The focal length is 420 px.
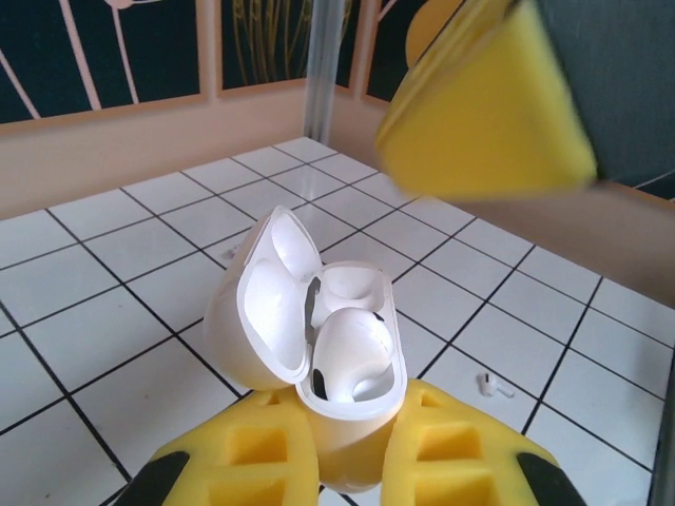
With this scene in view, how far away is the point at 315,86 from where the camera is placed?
84.2cm

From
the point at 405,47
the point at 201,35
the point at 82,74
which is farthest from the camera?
the point at 405,47

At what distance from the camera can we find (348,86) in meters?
0.826

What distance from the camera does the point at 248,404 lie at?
0.076 meters

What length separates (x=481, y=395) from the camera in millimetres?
397

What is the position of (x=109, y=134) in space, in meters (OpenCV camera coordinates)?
(-0.316, -0.169, 0.577)

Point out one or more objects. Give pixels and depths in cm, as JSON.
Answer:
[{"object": "white charging case", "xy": [340, 416], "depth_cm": 7.2}]

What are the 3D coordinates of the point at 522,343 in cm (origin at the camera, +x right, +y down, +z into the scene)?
(20.9, 9.8, 46.3)

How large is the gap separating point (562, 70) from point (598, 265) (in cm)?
70.4

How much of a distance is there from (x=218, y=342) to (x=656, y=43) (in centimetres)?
8.9

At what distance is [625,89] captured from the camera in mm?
70

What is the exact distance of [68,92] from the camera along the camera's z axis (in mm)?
515

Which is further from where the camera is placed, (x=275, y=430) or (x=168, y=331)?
(x=168, y=331)

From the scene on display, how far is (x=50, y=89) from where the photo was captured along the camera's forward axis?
499mm

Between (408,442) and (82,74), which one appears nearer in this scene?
(408,442)

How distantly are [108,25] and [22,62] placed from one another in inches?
4.33

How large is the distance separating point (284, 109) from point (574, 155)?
2.663 feet

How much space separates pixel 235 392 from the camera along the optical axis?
36.5 cm
